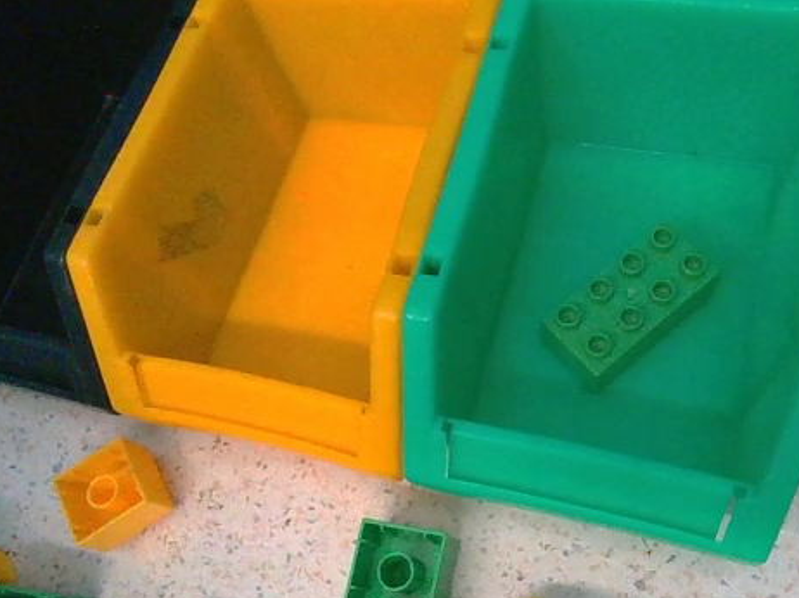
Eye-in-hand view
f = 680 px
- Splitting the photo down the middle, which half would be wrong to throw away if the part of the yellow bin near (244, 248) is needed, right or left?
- Left
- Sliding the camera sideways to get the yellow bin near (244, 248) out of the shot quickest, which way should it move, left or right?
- Right
